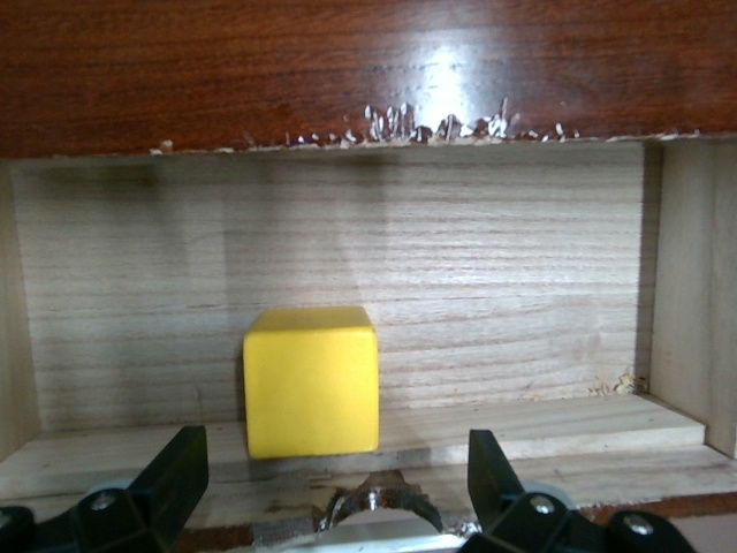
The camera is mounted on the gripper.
Measured sideways from the fingers, the position of the yellow block is 1 centimeter left.
In the end effector frame, the vertical misalignment between the approach axis and the yellow block is 3 centimeters up.
The range from the camera to the yellow block is 16 centimeters.
